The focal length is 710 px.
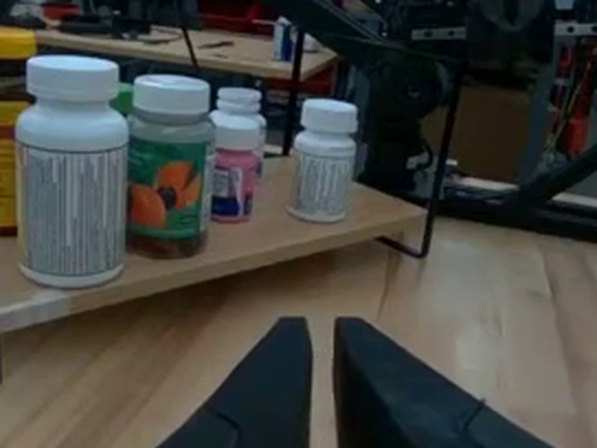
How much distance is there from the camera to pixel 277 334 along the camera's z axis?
9.6 centimetres

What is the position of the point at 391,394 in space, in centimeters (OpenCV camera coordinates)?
(1.0, 1.9, 8.1)

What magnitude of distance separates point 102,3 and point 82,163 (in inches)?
116.63

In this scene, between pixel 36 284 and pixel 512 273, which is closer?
pixel 36 284

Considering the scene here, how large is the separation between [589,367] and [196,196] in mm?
301

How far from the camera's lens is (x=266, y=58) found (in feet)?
7.426

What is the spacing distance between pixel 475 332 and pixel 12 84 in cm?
36.7

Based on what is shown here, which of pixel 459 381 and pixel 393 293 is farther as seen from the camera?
pixel 393 293

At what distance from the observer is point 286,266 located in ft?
1.994

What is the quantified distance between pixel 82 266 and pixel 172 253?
0.071 meters

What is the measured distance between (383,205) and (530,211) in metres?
0.212

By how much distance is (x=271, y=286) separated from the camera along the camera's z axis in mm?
566

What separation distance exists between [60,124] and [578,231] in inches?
22.73

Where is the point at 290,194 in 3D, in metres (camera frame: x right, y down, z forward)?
(-0.008, -0.026, 0.643)

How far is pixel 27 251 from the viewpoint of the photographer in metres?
0.396

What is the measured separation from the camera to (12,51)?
439 mm

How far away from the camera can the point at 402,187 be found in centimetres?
78.7

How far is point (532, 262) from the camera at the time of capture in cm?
68.8

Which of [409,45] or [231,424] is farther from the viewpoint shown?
[409,45]

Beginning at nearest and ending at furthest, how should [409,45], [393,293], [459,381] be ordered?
1. [459,381]
2. [393,293]
3. [409,45]

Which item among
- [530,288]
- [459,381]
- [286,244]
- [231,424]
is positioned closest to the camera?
[231,424]

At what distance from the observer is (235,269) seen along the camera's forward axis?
501mm

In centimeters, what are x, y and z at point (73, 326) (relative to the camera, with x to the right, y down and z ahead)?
(-15.1, 6.9, 46.9)
